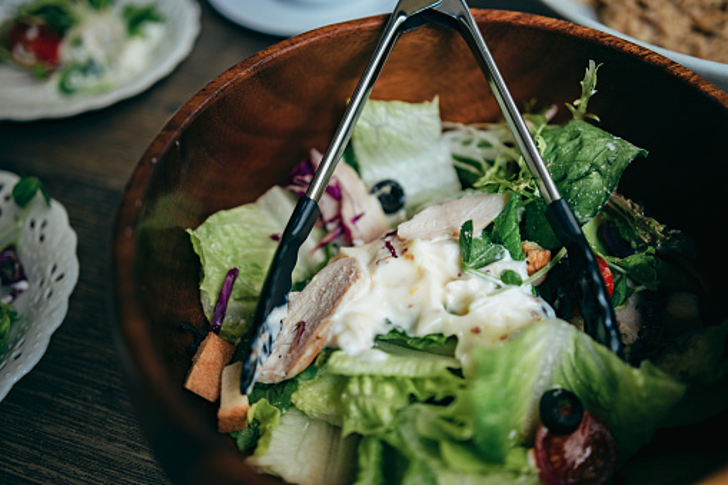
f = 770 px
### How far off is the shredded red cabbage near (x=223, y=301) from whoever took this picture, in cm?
Roughly 25.1 cm from the viewpoint.

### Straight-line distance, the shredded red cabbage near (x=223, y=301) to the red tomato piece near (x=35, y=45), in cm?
It comes to 21.8 cm.

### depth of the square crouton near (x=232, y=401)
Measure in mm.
The depth is 219 mm.

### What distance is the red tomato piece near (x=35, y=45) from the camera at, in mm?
Roughly 389 mm.

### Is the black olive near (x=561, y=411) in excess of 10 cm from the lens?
Yes

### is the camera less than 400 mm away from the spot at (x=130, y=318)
Yes

